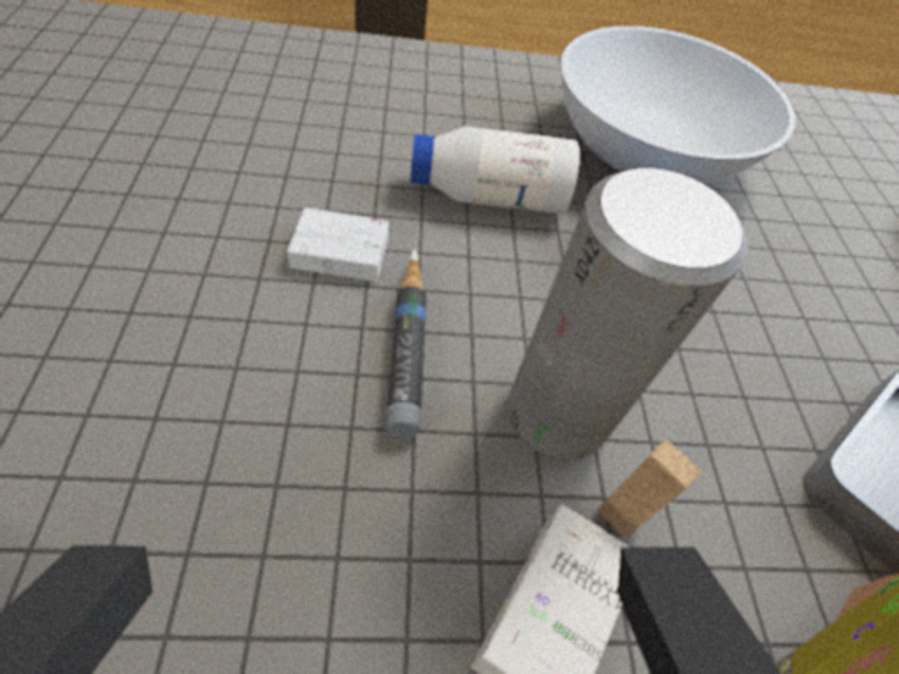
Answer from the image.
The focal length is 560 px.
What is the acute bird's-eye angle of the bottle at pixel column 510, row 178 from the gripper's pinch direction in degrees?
2
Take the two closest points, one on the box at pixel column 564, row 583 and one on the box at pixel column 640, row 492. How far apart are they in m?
0.015
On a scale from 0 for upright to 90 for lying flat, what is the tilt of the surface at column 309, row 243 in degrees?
90
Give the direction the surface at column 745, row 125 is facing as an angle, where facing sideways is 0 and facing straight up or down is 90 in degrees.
35
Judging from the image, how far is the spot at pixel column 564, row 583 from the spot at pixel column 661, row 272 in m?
0.122
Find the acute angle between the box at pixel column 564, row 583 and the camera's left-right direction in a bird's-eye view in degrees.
58
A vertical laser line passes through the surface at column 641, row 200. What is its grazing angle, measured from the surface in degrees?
90
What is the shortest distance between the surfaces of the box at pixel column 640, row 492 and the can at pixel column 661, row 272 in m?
0.020
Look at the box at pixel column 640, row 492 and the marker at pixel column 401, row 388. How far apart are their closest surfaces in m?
0.088
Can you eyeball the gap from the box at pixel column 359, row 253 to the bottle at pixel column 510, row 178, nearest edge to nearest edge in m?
0.038
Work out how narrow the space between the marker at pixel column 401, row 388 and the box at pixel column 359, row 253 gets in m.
0.015
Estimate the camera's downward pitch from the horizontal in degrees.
53
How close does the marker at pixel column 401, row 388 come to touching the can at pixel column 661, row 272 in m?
0.043
